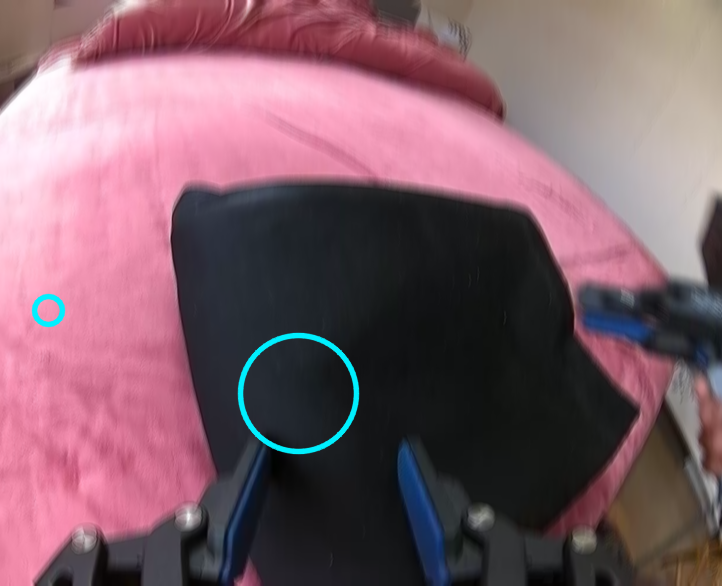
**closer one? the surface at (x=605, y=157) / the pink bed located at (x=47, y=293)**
the pink bed located at (x=47, y=293)

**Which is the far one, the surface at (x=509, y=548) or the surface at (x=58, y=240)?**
the surface at (x=58, y=240)

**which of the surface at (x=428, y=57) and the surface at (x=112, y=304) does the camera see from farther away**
the surface at (x=428, y=57)

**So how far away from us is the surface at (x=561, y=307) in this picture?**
25.3 cm

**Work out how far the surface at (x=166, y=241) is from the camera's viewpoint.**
25.1 cm

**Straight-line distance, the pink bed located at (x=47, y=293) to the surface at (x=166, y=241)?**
10.2 cm

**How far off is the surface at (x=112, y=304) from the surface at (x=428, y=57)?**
146.3 cm

